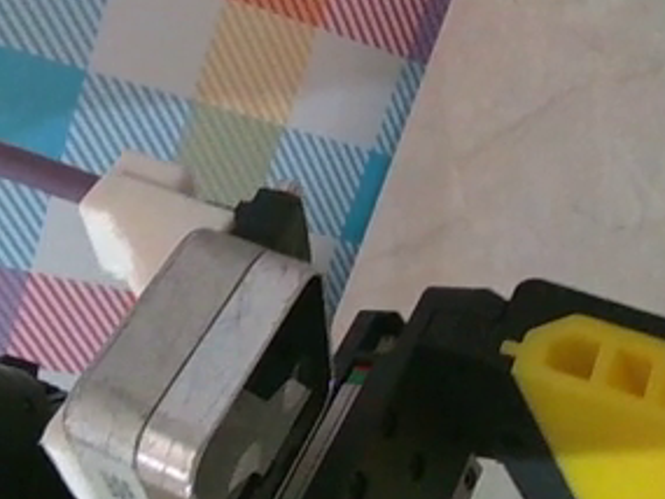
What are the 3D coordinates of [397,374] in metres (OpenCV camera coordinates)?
(0.014, 0.026, 0.195)

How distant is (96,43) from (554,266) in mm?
383

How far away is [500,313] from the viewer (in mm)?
201

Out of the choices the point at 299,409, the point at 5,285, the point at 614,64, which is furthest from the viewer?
the point at 5,285

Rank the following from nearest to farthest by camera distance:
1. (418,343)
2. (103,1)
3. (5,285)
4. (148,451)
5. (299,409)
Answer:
(148,451), (299,409), (418,343), (103,1), (5,285)

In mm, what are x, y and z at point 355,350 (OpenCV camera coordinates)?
(5, 23, 208)

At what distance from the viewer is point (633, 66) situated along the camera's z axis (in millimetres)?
537

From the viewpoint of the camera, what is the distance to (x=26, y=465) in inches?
8.05

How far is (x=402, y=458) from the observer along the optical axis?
0.632ft

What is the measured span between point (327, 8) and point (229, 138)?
0.135 m

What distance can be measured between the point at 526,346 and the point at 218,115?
59.3 cm

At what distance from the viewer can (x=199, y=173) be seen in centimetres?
76.8

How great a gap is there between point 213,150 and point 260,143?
40 mm

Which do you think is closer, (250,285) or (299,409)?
(250,285)

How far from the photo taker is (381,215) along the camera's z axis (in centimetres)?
76.0

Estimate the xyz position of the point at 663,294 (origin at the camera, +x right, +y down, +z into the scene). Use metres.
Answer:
(0.172, 0.024, 0.484)

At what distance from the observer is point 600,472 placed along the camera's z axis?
20.2 cm

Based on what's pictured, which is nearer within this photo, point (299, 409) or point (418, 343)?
point (299, 409)

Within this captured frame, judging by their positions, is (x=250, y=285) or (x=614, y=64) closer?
(x=250, y=285)

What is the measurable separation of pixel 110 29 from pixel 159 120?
8.2 centimetres

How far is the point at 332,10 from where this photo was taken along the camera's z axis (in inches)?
29.95

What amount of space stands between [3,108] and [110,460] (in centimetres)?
61.4

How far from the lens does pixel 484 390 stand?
0.661 feet
